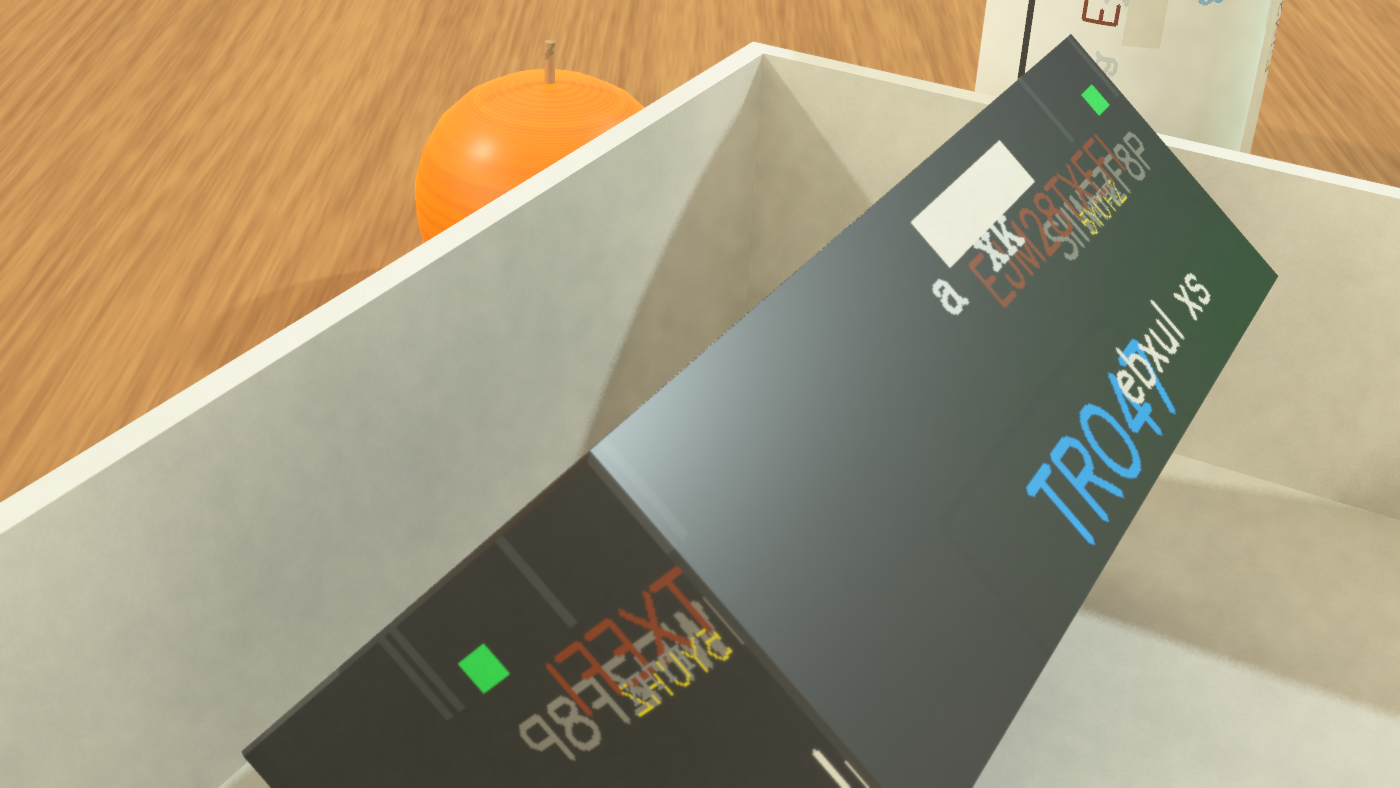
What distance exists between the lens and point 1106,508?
0.833 feet

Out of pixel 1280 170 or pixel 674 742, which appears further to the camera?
pixel 1280 170

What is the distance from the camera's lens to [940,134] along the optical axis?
0.40 metres

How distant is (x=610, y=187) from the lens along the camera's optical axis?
1.199ft

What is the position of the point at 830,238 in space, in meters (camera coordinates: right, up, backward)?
(0.031, 0.037, -0.427)

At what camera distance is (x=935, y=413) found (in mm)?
241

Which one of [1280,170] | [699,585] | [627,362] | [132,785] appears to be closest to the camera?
[699,585]

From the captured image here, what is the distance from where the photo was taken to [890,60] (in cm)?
63.2

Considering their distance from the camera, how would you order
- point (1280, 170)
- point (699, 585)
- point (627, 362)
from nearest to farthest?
point (699, 585) < point (1280, 170) < point (627, 362)

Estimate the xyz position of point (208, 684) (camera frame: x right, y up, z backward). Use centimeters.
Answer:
(-8.0, -4.7, -29.0)

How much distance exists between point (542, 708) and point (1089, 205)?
0.14 meters

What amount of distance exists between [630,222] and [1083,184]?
0.11 m

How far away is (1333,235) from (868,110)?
105 mm

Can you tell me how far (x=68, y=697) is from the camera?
0.854 ft

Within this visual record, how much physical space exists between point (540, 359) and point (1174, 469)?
0.15 meters

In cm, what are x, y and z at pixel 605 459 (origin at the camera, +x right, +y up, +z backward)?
(-1.0, -0.7, -19.8)

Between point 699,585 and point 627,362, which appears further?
point 627,362

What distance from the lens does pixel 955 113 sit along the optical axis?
1.303 ft

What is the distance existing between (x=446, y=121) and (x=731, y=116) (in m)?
0.07

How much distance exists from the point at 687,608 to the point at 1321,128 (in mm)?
461

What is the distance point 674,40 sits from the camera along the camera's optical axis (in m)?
0.64

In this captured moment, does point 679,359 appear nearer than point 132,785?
No

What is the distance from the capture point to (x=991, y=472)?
241mm
